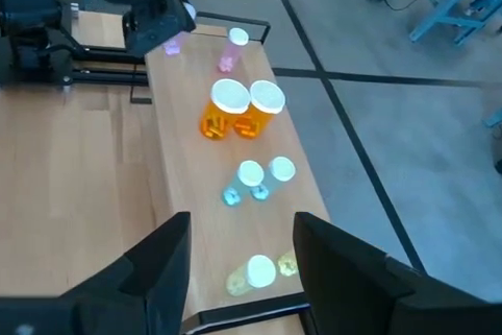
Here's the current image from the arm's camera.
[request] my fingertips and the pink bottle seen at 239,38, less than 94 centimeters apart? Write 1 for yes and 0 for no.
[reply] 1
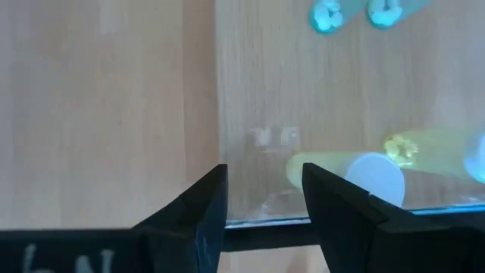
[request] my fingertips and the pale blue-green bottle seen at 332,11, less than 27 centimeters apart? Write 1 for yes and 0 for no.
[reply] 1
